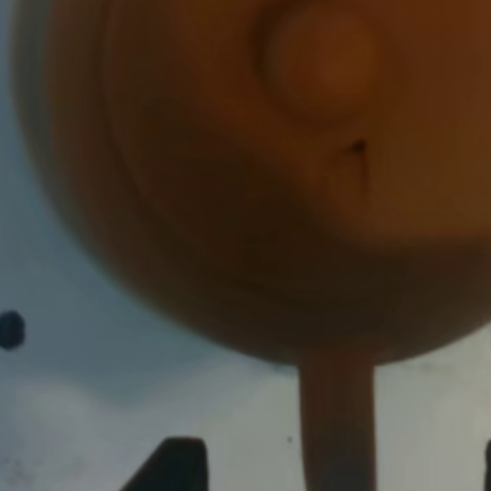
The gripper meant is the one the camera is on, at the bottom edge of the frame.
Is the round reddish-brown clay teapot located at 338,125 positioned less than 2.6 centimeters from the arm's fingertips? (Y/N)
N
